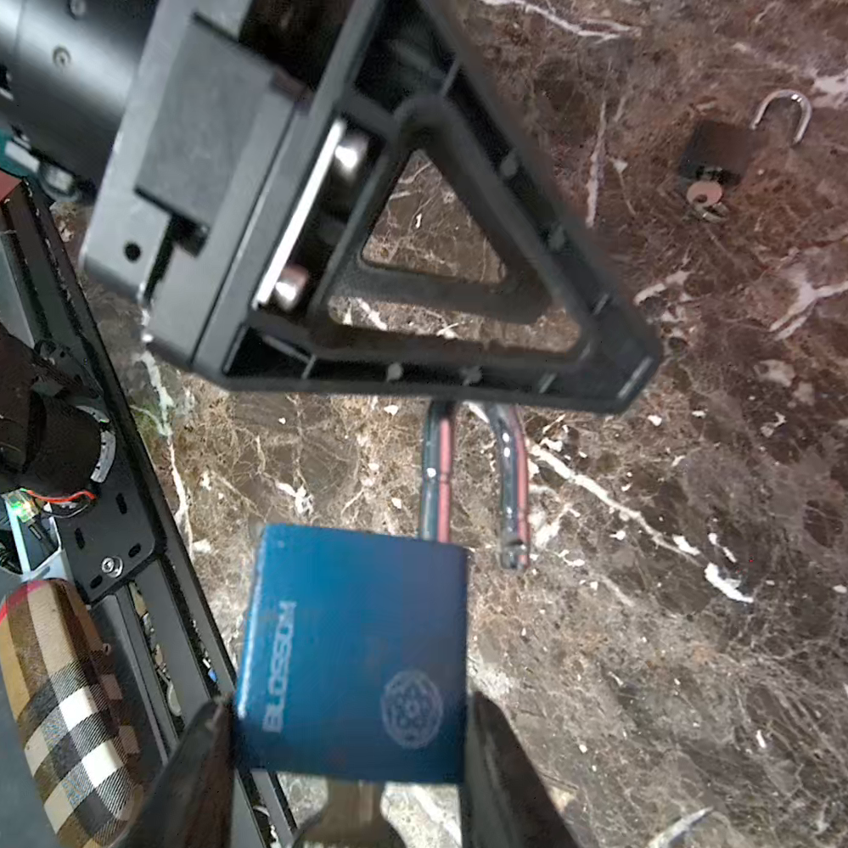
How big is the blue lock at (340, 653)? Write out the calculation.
True size ≈ 3.5 cm
Edges: (244, 644), (465, 666)
Size in the image = √((465 - 244)² + (666 - 644)²) = 222 px
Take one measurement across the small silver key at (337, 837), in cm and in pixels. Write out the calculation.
True size ≈ 1.5 cm
Edges: (295, 837), (400, 837)
Size in the image = 400 - 295 = 105 px
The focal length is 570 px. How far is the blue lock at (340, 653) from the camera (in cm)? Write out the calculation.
Distance from the camera = focal length · true size / size in the image = 570 · 3.5 / 222 = 9.0 cm
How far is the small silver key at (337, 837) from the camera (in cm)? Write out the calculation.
Distance from the camera = focal length · true size / size in the image = 570 · 1.5 / 105 = 8.1 cm
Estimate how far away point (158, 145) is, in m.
0.093
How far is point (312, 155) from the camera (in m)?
0.081
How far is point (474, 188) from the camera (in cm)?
9.2
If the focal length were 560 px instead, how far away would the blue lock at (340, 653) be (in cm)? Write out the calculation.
Distance from the camera = focal length · true size / size in the image = 560 · 3.5 / 222 = 8.8 cm
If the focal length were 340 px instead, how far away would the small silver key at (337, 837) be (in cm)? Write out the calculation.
Distance from the camera = focal length · true size / size in the image = 340 · 1.5 / 105 = 4.9 cm
